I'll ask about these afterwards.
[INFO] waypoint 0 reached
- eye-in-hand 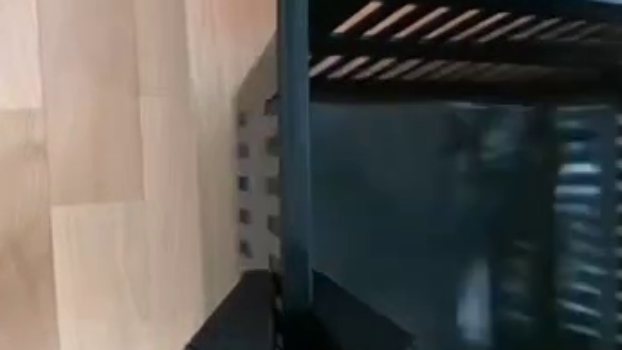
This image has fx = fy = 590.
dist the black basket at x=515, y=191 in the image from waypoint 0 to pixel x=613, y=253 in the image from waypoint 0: 5 centimetres
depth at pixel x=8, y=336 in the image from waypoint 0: 26 centimetres
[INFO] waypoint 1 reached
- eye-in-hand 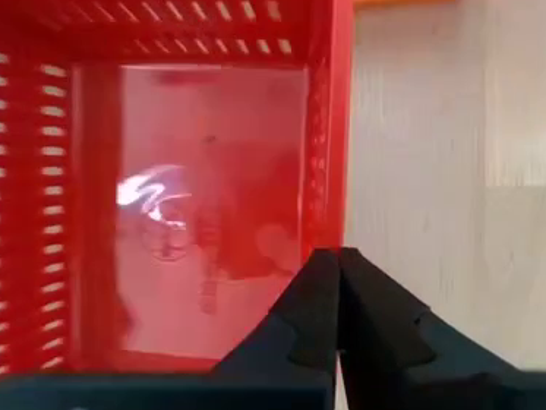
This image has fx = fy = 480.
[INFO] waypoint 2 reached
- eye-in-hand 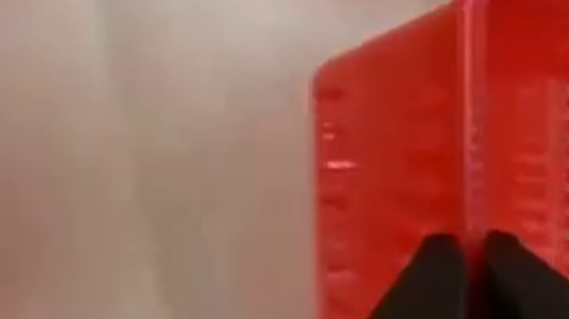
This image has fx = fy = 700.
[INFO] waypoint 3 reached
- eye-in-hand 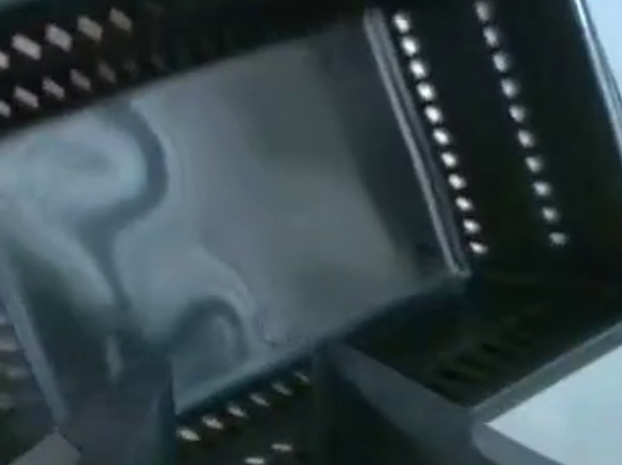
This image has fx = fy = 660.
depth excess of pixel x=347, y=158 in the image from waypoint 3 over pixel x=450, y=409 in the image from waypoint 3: 27 centimetres
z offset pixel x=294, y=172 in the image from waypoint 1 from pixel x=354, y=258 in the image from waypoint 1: 7 centimetres
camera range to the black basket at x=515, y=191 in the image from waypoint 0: 29 centimetres
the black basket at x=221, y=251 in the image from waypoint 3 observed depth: 32 centimetres
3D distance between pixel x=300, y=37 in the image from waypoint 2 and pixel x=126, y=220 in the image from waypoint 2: 7 centimetres
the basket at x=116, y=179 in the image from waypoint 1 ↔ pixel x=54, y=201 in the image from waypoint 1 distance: 2 centimetres
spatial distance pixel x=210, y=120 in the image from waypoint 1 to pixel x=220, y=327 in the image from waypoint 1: 8 centimetres
